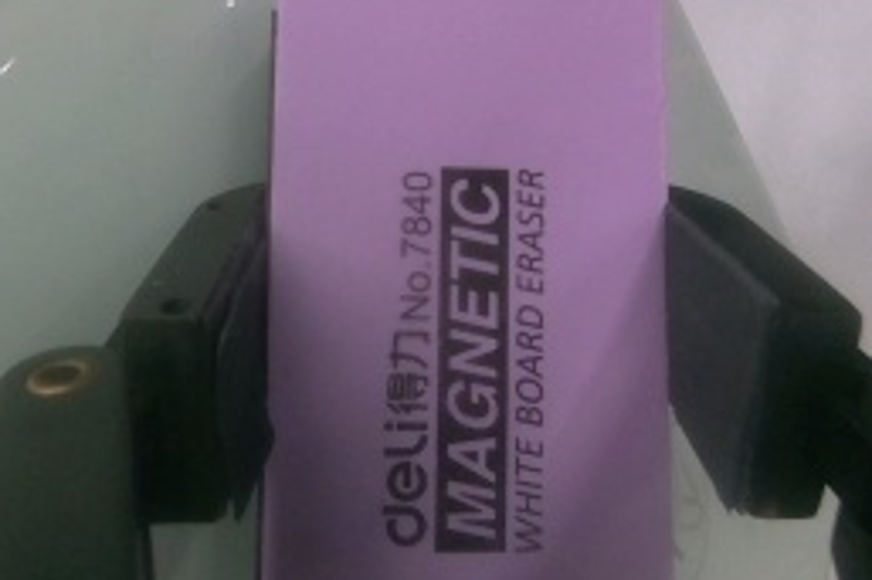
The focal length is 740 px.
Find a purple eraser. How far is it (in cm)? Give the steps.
Location: (469, 473)
Endpoints: (273, 262), (659, 262)
Span in pixels = 659 - 273 = 386 px
Physical span ≈ 4.2 cm
Distance = focal length * physical span / span in pixels = 740 * 4.2 / 386 = 8.1 cm
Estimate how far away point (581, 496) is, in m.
0.08
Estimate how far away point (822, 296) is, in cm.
6.7
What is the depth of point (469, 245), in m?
0.08
